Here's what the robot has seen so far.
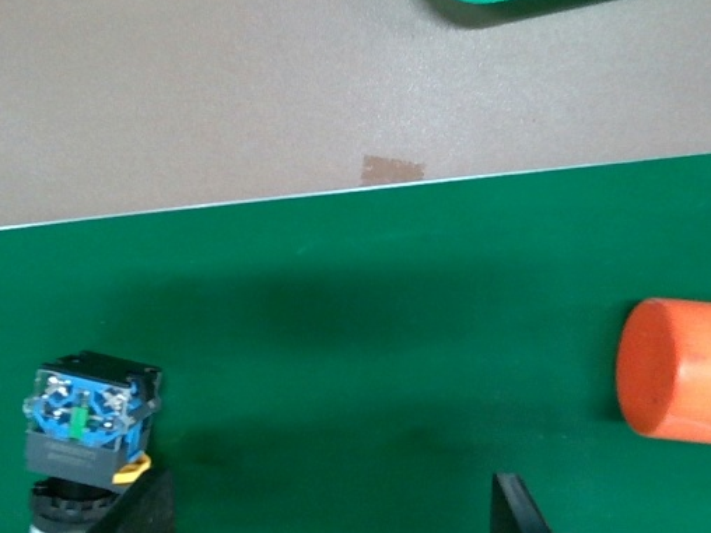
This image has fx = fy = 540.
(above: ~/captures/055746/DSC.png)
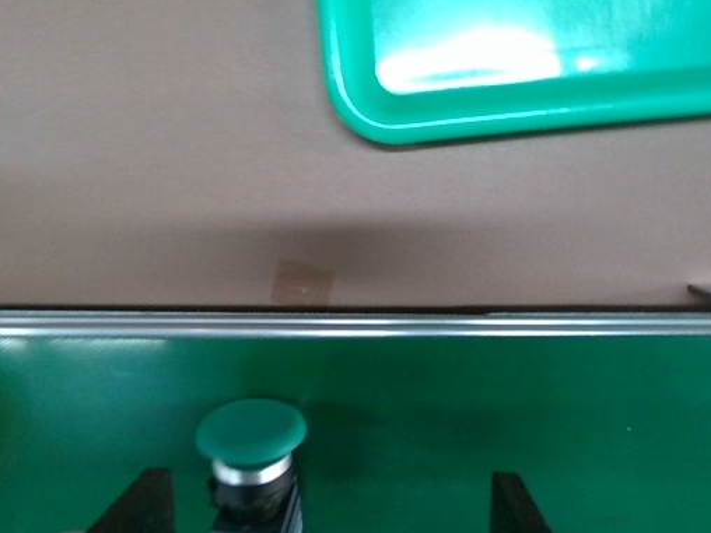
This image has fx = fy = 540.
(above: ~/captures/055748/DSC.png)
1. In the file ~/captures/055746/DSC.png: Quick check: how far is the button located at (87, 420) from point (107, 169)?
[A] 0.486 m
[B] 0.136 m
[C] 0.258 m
B
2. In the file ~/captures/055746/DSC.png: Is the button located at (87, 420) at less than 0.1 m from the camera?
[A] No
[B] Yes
A
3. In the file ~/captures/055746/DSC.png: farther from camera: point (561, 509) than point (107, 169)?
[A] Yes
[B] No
B
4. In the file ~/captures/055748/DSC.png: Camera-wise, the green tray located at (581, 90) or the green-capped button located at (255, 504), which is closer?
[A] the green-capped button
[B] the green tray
A
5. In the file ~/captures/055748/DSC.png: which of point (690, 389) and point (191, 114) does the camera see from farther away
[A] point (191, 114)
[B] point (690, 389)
A
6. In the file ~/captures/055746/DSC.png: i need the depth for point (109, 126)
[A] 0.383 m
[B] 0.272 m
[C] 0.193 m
B
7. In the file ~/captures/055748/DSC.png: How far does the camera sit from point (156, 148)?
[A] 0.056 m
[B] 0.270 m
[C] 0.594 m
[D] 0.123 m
B
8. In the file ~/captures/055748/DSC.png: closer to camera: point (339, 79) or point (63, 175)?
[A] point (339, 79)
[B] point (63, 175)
A
